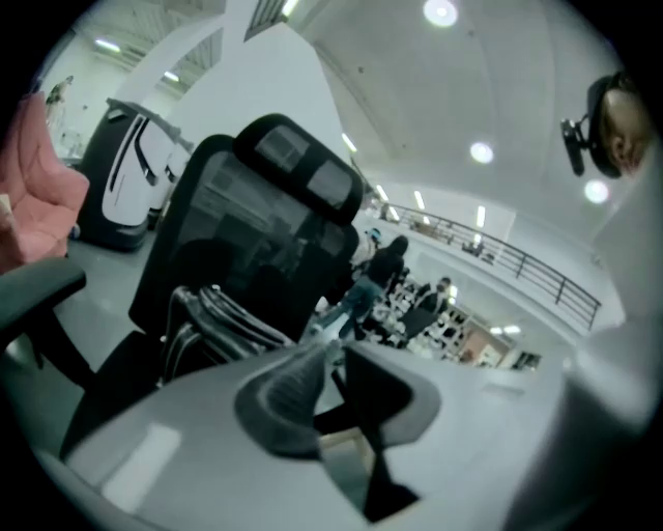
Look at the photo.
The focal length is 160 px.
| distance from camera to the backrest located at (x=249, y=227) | 0.32m |
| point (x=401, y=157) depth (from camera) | 4.75m |
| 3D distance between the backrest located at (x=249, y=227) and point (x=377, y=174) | 7.56m |
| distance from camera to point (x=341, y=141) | 2.30m |
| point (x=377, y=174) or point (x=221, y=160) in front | Point (x=221, y=160) |
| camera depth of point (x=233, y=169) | 0.28m |
